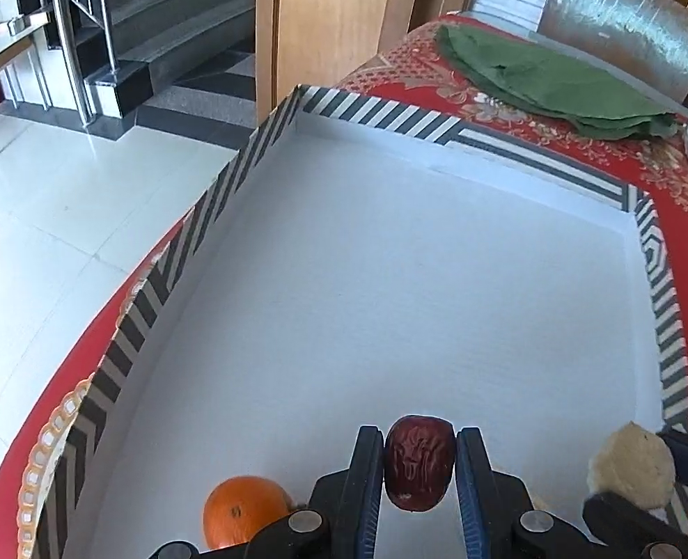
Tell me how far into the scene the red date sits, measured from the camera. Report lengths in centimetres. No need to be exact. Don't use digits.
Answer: Eleven centimetres.
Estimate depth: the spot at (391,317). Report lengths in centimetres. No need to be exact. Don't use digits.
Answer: Nineteen centimetres.
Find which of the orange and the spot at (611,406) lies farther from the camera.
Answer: The spot at (611,406).
